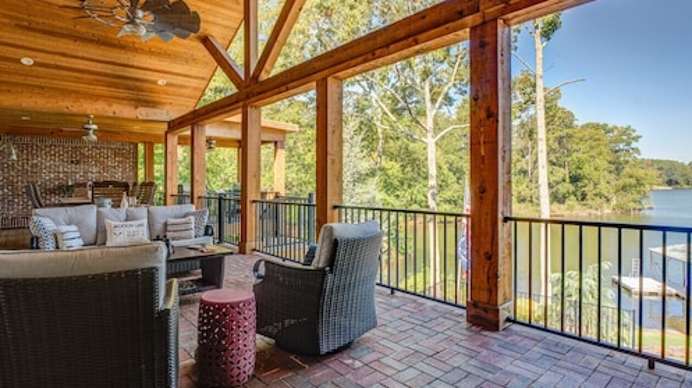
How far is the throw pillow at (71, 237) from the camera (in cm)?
440.2
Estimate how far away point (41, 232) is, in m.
4.195
